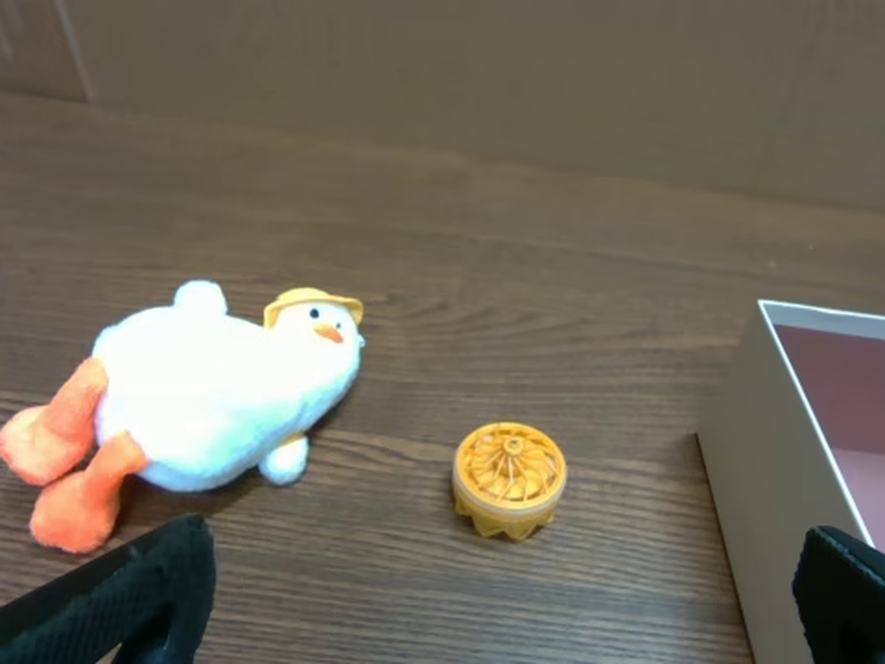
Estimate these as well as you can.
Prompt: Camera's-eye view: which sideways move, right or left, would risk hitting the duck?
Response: left

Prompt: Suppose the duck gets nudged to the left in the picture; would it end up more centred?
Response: no

